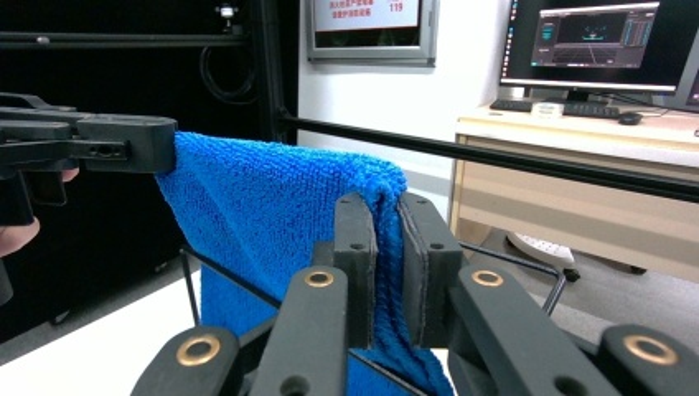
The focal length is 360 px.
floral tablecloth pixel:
Not in frame.
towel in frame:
Yes.
